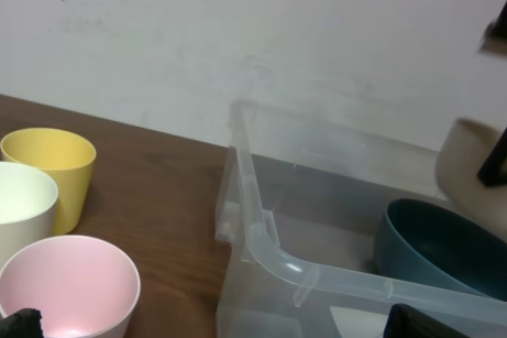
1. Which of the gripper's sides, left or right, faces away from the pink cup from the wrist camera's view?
Right
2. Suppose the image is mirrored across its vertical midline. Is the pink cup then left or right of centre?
Right
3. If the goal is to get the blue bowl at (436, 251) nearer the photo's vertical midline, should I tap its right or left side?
Right
